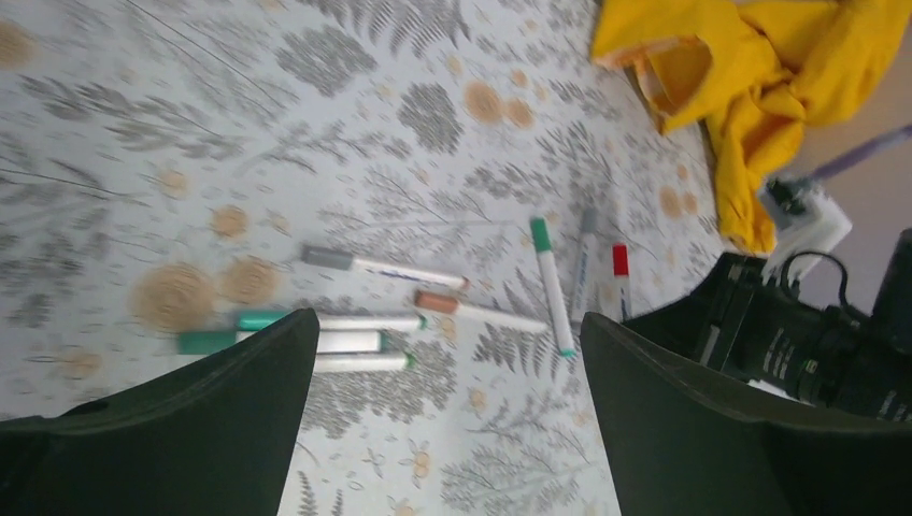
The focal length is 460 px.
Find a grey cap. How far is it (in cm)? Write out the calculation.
Location: (321, 257)
Opposite edges: (302, 253), (352, 262)
Size in the image = sqrt((352 - 302)^2 + (262 - 253)^2) = 51 px
Physical size: about 3.2 cm
Distance = focal length * physical size / size in the image = 460 * 3.2 / 51 = 28.9 cm
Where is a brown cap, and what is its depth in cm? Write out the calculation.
Location: (431, 301)
Opposite edges: (415, 298), (457, 306)
Size in the image = sqrt((457 - 415)^2 + (306 - 298)^2) = 43 px
Physical size: about 3.3 cm
Distance = focal length * physical size / size in the image = 460 * 3.3 / 43 = 35.3 cm
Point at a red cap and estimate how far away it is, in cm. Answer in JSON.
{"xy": [618, 252], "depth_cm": 45.3}
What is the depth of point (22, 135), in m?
0.240
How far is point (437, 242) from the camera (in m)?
0.359
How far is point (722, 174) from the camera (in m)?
0.576
